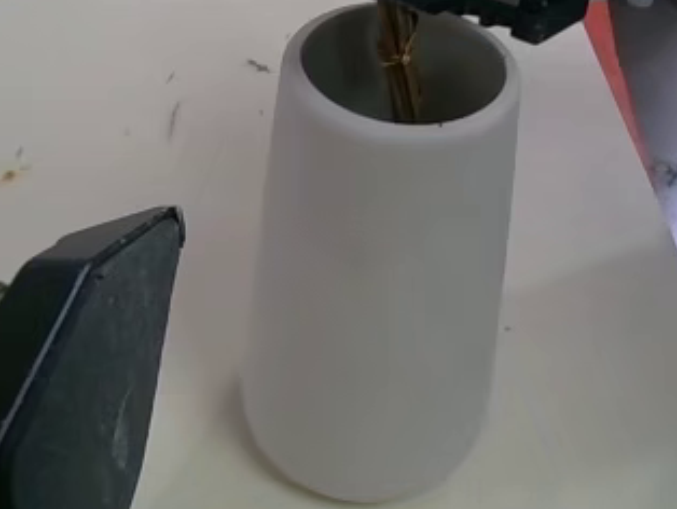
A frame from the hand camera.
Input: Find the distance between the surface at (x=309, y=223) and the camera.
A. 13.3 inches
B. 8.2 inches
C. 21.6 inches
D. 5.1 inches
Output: B.
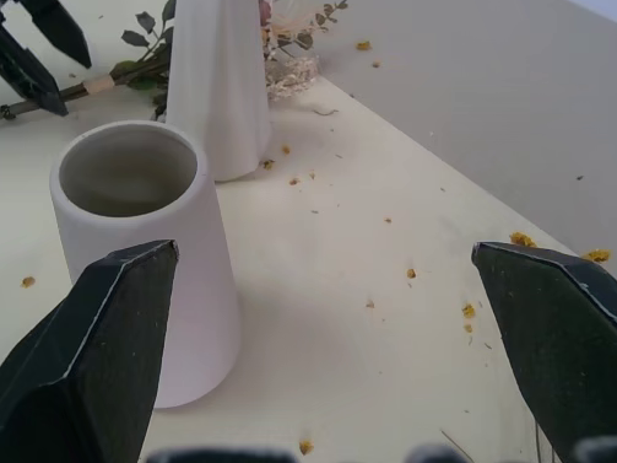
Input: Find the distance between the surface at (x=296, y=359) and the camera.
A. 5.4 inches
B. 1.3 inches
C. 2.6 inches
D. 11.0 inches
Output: D.
